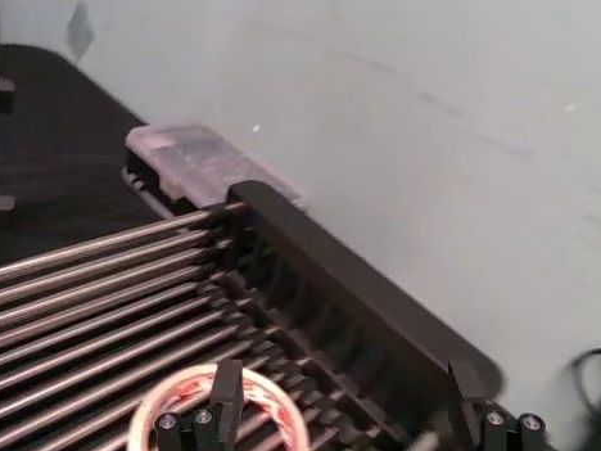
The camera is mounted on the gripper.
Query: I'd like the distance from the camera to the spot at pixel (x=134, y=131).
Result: around 47.4 cm
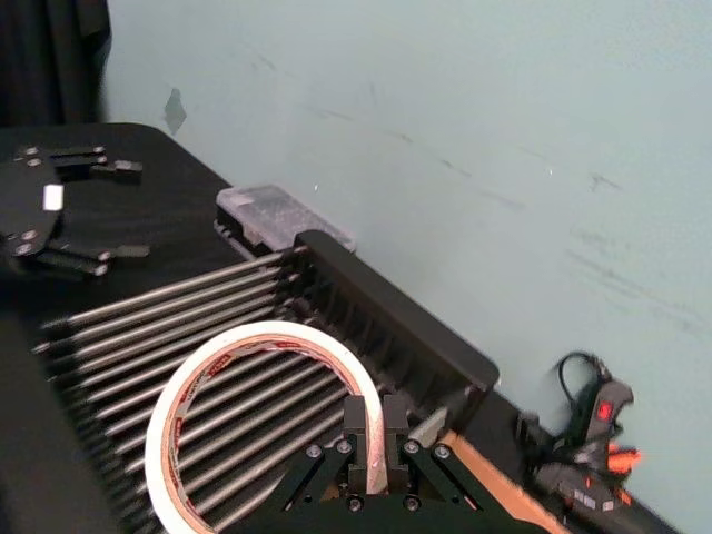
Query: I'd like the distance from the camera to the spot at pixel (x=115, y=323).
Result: around 30.6 cm
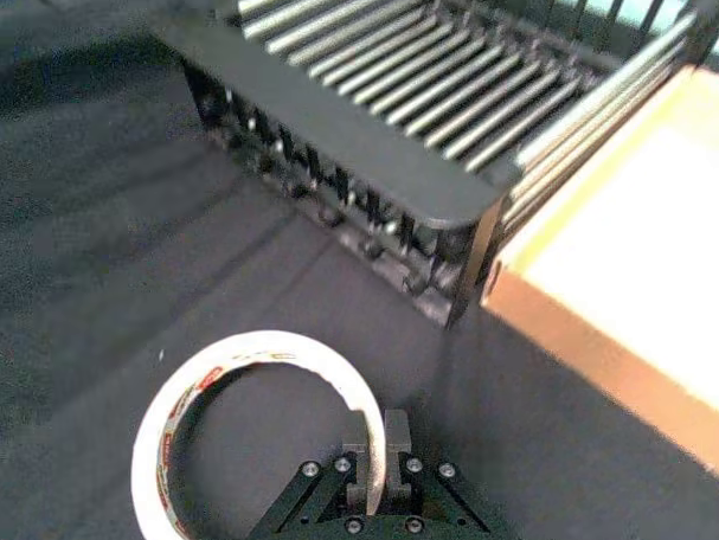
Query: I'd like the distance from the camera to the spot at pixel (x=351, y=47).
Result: around 35.8 cm
